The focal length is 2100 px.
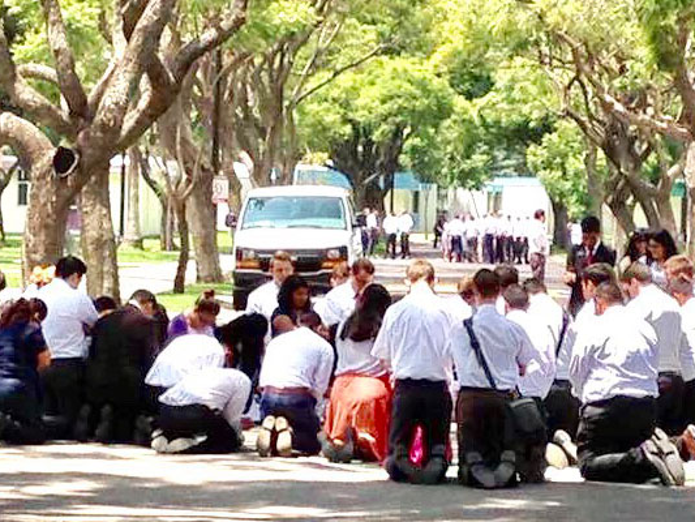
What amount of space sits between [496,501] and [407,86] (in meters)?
58.0

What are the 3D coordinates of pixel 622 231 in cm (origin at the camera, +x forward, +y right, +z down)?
(5324, 698, -74)

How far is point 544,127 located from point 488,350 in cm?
6027

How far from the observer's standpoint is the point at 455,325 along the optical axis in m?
15.9

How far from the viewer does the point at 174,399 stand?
17409 mm

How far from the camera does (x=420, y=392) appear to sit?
52.0 feet

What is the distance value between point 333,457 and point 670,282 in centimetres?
341

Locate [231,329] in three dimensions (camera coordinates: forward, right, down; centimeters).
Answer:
(1888, -104, 62)

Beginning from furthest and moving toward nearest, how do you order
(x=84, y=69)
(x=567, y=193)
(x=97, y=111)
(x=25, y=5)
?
(x=567, y=193) > (x=84, y=69) > (x=25, y=5) > (x=97, y=111)

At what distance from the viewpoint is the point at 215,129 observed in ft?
144

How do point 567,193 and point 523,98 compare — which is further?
point 567,193

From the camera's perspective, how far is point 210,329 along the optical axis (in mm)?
18361

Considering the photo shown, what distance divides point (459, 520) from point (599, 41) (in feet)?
91.5

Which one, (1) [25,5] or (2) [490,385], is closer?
(2) [490,385]

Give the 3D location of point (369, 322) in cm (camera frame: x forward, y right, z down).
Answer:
(1706, 18, 50)

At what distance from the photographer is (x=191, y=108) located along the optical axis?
51.4 m

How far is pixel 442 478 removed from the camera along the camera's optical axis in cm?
1582

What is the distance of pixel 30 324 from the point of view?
17832 mm

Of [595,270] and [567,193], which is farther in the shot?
[567,193]

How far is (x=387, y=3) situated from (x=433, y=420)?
34.7 m

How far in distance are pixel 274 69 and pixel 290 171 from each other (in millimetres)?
7691

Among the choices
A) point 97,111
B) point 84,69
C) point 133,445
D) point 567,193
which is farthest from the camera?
point 567,193

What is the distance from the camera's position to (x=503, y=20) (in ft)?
134
